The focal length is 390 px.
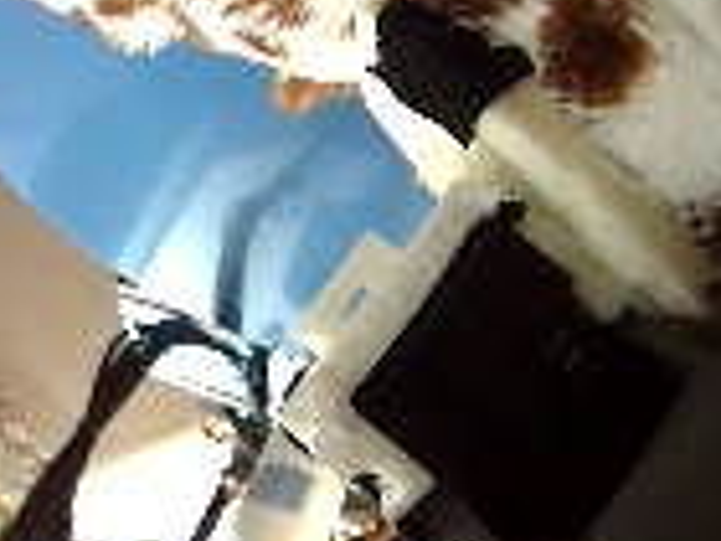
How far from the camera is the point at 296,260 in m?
0.312

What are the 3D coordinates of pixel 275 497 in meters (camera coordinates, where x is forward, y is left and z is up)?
(0.323, 0.063, -0.207)

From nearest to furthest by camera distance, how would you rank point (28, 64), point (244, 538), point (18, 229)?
point (28, 64) < point (244, 538) < point (18, 229)

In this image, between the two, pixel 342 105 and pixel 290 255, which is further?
pixel 290 255

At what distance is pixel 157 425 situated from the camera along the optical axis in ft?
6.829

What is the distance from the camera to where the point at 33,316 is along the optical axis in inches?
69.22

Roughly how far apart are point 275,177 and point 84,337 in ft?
6.827

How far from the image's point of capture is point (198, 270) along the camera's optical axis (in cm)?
33.3

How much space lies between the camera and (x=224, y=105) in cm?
24.3

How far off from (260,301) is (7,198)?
69.85 inches

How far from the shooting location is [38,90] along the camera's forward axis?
0.238 meters

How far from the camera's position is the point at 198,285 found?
34.6 centimetres

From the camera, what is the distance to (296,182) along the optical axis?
27.3 cm

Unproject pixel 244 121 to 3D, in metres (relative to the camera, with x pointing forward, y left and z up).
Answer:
(0.249, 0.072, 0.103)

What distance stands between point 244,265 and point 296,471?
201 millimetres

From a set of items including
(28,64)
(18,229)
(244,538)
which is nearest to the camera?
(28,64)

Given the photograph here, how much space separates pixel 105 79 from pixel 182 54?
74 millimetres

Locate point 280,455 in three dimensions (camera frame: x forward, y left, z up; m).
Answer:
(0.357, 0.067, -0.181)

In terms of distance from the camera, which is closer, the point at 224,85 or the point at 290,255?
the point at 224,85

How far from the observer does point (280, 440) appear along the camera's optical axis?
0.375 metres

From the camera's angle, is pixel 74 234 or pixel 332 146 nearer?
pixel 332 146

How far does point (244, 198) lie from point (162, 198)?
76 mm

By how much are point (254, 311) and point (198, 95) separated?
0.649 ft
